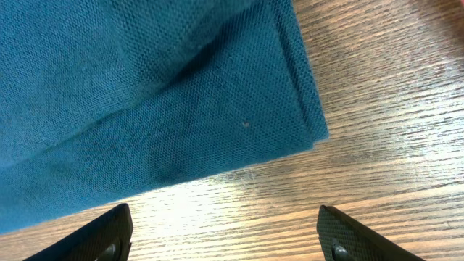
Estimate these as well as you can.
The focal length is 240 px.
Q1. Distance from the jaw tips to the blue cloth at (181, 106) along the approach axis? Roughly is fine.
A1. 0.02 meters

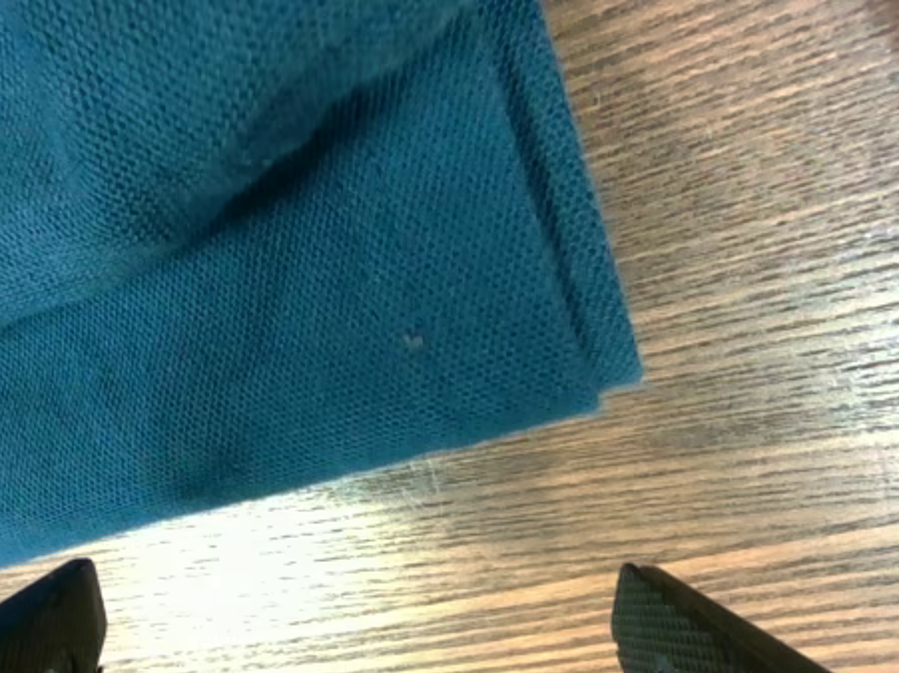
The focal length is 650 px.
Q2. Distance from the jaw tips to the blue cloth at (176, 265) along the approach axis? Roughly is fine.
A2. 0.02 meters

